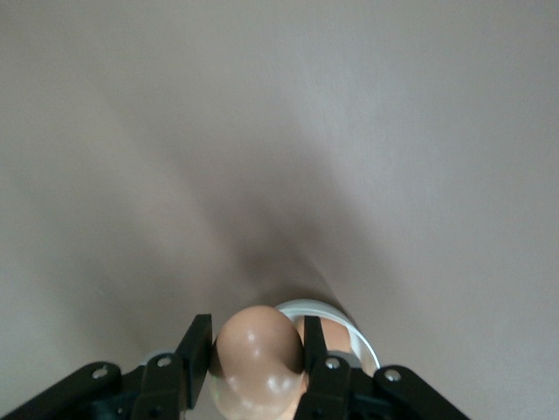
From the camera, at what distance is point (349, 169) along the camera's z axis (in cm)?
28.4

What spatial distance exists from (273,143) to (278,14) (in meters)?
0.104

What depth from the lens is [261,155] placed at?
29.1 cm

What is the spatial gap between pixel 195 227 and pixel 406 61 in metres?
0.226

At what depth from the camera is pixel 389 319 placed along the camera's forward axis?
30.0 centimetres

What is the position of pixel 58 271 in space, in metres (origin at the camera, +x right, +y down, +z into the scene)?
(-0.221, 0.060, 0.331)

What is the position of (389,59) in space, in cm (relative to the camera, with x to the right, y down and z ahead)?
(8.6, -12.1, 26.8)

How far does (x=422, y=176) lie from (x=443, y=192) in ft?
0.071

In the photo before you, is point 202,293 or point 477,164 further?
point 202,293

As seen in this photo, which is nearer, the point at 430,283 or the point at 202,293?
the point at 430,283

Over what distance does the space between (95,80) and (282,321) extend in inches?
10.90

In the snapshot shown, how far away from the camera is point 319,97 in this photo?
279mm

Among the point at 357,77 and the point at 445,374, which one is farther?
the point at 445,374

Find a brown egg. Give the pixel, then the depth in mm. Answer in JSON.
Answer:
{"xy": [258, 357], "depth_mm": 137}

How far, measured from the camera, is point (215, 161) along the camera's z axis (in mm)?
296

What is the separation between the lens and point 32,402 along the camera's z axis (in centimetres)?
9.7

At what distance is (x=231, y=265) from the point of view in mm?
309

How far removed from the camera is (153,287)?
1.056 ft
